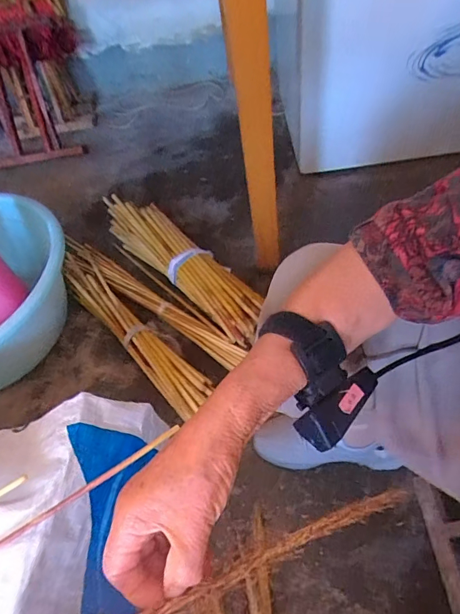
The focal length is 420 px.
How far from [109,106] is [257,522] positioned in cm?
125.3

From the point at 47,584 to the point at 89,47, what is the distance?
141.5 cm

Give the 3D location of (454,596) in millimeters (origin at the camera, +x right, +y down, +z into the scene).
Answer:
(292, 377, 540)

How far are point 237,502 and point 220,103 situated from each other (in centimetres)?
114.3

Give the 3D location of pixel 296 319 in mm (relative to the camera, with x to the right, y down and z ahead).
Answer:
(47, 9, 294)

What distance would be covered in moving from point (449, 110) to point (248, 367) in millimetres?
913

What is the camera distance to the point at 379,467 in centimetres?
63.3

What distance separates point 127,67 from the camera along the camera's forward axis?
137.4 centimetres

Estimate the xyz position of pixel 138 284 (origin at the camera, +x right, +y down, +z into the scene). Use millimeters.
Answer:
(-202, -50, 916)

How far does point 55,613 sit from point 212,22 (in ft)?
4.398

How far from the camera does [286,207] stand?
98.8 centimetres

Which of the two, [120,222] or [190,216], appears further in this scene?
[190,216]

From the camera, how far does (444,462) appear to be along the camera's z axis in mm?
417

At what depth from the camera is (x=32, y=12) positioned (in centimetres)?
113.9

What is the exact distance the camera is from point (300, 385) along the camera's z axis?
0.962ft

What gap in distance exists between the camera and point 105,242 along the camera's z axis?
1.093 m

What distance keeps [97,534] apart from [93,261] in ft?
2.083

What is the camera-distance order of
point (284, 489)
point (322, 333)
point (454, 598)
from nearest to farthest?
1. point (322, 333)
2. point (454, 598)
3. point (284, 489)

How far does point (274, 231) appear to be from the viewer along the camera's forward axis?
83.9 centimetres

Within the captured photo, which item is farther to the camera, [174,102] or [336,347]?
[174,102]

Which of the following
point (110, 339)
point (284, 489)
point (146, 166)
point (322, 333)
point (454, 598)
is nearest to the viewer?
point (322, 333)

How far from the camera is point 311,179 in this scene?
0.999m

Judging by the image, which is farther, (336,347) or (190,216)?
(190,216)
